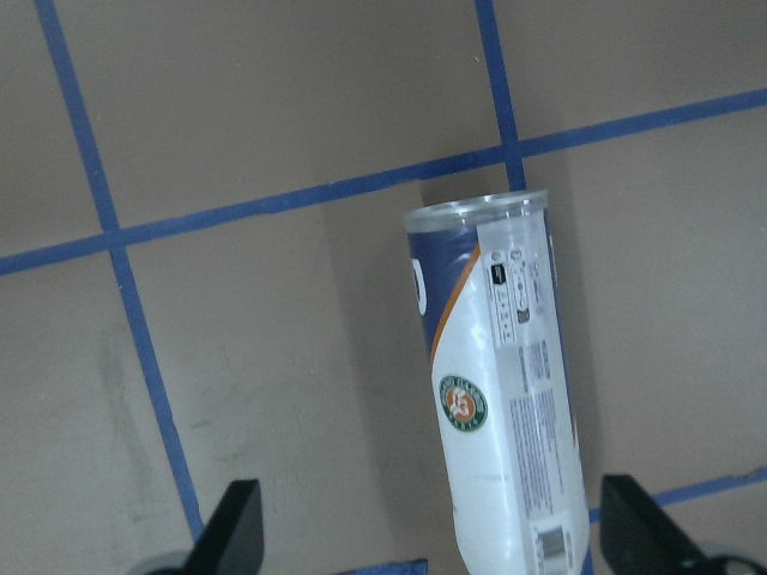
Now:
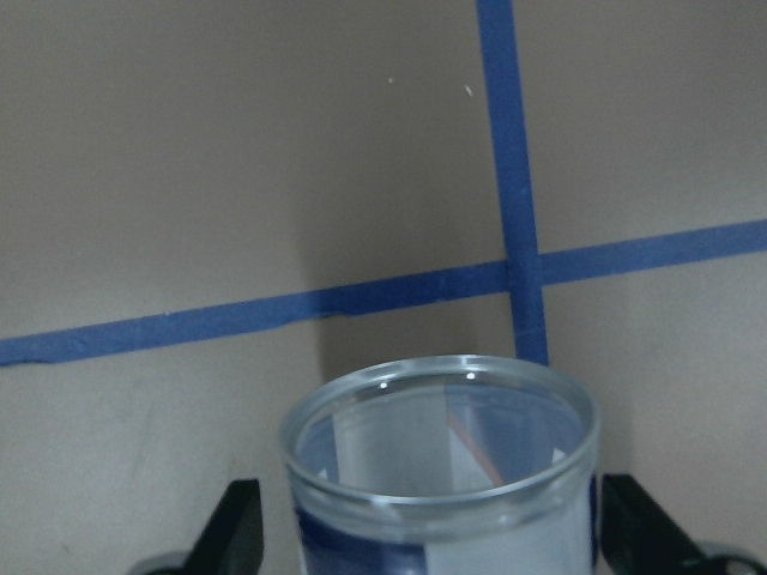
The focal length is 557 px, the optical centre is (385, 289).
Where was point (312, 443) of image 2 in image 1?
[409, 246]
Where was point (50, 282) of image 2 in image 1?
[272, 169]
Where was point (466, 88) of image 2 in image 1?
[476, 58]
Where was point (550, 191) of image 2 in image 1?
[522, 107]
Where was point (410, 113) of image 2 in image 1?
[449, 72]
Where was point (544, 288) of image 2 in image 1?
[523, 159]
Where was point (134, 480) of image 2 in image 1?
[314, 277]
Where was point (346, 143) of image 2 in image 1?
[418, 89]
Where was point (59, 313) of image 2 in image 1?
[276, 185]
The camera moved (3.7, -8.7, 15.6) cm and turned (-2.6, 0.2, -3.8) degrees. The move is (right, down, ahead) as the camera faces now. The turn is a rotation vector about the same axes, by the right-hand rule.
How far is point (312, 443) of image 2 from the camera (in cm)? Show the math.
Match in image 1: (409, 246)
Lens distortion: small
Corrected for the turn = (409, 246) rotated by (2.6, -0.2, 3.8) degrees = (411, 222)
Parallax in y = 222 - 443 = -221 px
Pixels from centre = 222 - 289 = -67 px
Depth = (focal length * move down - pixels from centre * move ahead) / parallax = (557 * (-8.7) - (-67) * 15.6) / (-221) = (-4845.9 - (-1045.2)) / (-221) = -3800.7 / (-221) = 17.2 cm
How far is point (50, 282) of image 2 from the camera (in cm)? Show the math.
Match in image 1: (272, 169)
Lens distortion: small
Corrected for the turn = (272, 169) rotated by (2.6, -0.2, 3.8) degrees = (278, 135)
Parallax in x = 278 - 50 = 228 px
Pixels from centre = 278 - 385 = -107 px
Depth = (focal length * move right - pixels from centre * move ahead) / parallax = (557 * 3.7 - (-107) * 15.6) / 228 = (2060.9 - (-1669.2)) / 228 = 3730.1 / 228 = 16.4 cm
